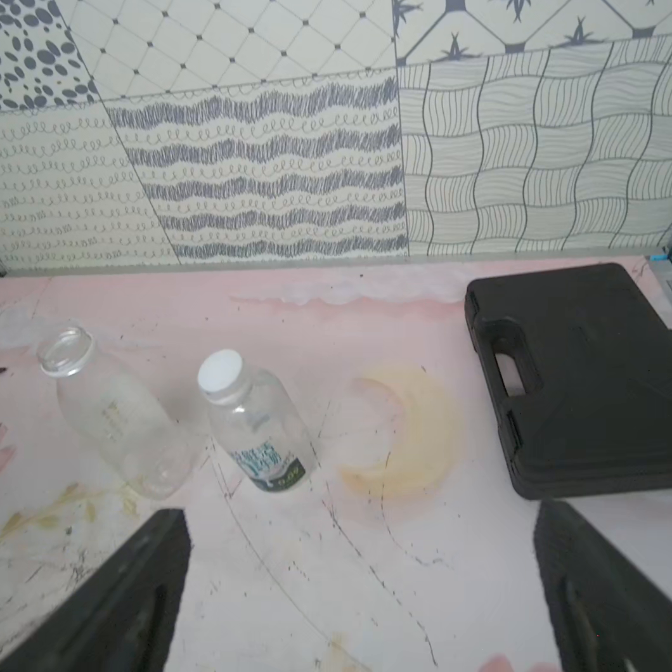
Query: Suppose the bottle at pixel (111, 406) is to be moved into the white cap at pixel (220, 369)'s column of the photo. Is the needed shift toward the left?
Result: no
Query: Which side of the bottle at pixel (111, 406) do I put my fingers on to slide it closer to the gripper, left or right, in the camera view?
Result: left
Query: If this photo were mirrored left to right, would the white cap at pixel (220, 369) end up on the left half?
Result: no
